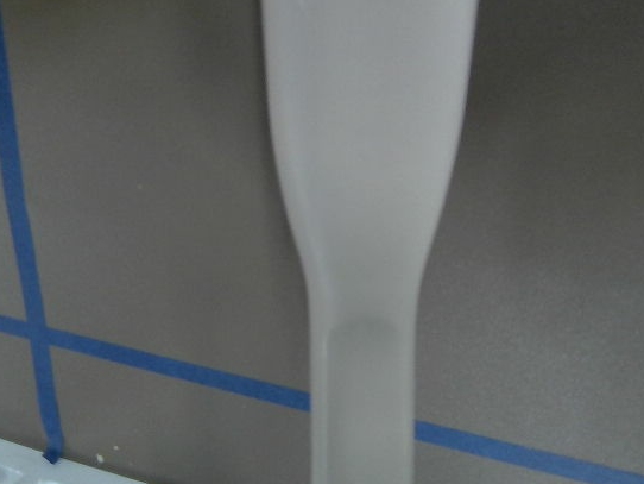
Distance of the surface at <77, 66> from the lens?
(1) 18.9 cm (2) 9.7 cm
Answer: 1
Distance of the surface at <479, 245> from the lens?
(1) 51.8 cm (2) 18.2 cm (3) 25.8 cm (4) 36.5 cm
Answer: 2
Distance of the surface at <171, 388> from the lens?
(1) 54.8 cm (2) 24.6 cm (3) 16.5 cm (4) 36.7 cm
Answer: 2
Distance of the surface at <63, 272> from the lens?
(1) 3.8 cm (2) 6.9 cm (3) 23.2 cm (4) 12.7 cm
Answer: 3
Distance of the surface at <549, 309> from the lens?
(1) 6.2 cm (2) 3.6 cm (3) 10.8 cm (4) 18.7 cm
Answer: 4
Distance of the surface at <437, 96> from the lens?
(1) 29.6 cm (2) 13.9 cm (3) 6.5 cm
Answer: 2
